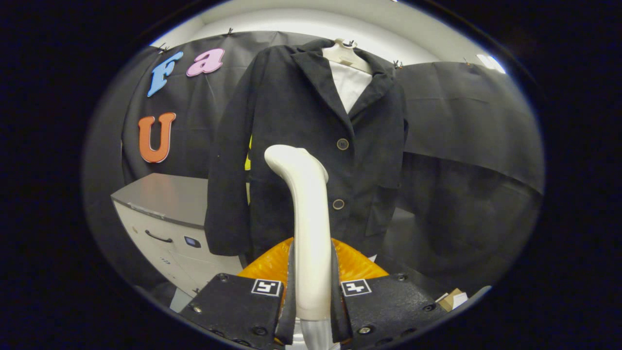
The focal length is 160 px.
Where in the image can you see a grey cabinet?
(163, 204)

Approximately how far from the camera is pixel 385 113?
300 mm

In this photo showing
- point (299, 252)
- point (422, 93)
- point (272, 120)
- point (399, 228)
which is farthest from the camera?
point (399, 228)

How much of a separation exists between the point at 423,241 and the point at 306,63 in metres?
1.08

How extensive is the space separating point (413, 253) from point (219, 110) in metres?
1.42

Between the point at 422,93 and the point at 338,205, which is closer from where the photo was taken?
the point at 338,205

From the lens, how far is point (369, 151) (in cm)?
29.9

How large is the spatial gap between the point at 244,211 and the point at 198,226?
0.417 ft

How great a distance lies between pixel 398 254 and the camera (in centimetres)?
82.8

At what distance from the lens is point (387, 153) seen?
1.018 ft

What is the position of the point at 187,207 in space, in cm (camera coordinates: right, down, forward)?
(-32.0, 8.9, 28.5)

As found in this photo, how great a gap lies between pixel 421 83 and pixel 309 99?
0.86 meters

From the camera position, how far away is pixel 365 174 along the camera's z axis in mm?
299

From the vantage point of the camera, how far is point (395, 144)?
12.41 inches

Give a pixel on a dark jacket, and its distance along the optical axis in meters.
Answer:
(301, 126), 0.254 meters

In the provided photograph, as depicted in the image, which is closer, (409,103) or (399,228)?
(409,103)

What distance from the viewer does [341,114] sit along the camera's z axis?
0.832 feet

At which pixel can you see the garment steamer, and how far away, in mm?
(305, 218), 123 mm

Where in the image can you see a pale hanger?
(345, 55)

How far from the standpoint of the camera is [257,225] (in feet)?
0.86

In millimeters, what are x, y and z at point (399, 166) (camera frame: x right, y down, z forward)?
(192, -27, 323)
